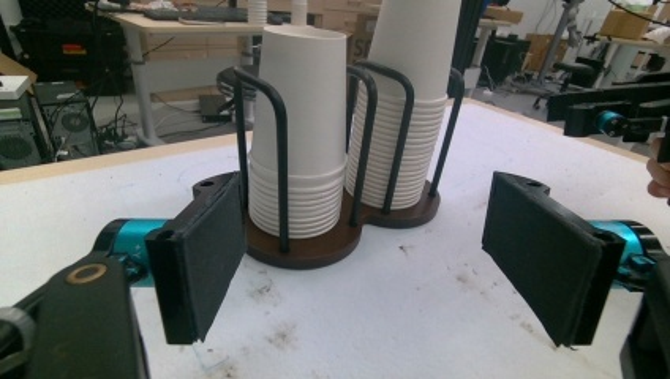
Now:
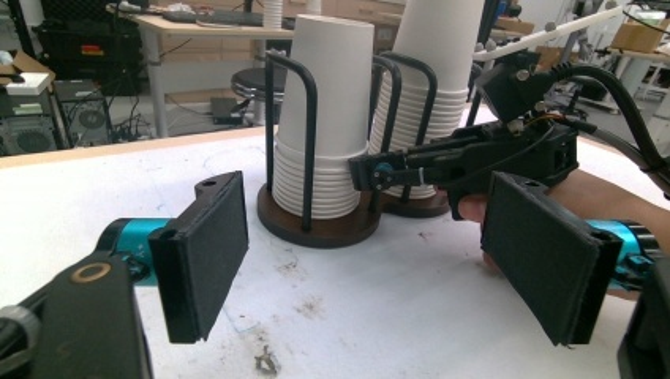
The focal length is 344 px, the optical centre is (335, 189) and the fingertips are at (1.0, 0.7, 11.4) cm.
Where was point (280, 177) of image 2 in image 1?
[255, 197]
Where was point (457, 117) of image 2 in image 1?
[436, 125]
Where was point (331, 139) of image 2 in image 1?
[304, 157]
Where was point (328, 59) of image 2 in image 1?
[298, 75]
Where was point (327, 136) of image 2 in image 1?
[301, 154]
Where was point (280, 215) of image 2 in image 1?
[256, 236]
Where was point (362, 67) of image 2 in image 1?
[335, 81]
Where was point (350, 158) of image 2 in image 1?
[325, 176]
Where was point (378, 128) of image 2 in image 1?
[356, 139]
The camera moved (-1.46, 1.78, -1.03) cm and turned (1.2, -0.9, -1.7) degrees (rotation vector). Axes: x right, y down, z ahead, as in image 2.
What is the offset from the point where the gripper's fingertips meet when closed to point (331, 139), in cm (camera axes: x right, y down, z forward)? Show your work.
In image 1: (304, 157)
Lens distortion: small
Without the rotation = (304, 157) rotated by (-1.2, 0.9, 1.7) degrees = (310, 163)
Parallax in y = 163 - 139 = 24 px
Pixels from centre = 163 - 189 = -26 px
Depth = (focal length * move down - pixels from centre * move ahead) / parallax = (344 * 1.78 - (-26) * (-1.03)) / 24 = (612.32 - 26.78) / 24 = 585.54 / 24 = 24.4 cm
Right of the camera = (x - centre x) * depth / focal length = (331 - 335) * 24.4 / 344 = -0.3 cm
Down from the camera = (y - centre y) * depth / focal length = (139 - 189) * 24.4 / 344 = -3.5 cm
Offset = (right, down, depth) - fingertips = (-0.3, -3.5, 24.4) - (1.0, 0.7, 11.4) = (-1.3, -4.2, 13.0) cm
Would closing now pinch that exact spot? no
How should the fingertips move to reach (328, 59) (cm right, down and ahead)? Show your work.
In image 1: (298, 75)
Lens distortion: small
Without the rotation = (298, 75) rotated by (-1.2, 0.9, 1.7) degrees = (307, 82)
Parallax in y = 82 - 59 = 23 px
Pixels from centre = 82 - 189 = -107 px
Depth = (focal length * move down - pixels from centre * move ahead) / parallax = (344 * 1.78 - (-107) * (-1.03)) / 23 = (612.32 - 110.21) / 23 = 502.11 / 23 = 21.8 cm
Right of the camera = (x - centre x) * depth / focal length = (328 - 335) * 21.8 / 344 = -0.4 cm
Down from the camera = (y - centre y) * depth / focal length = (59 - 189) * 21.8 / 344 = -8.2 cm
Offset = (right, down, depth) - fingertips = (-0.4, -8.2, 21.8) - (1.0, 0.7, 11.4) = (-1.4, -8.9, 10.4) cm
Would closing now pinch that exact spot? no
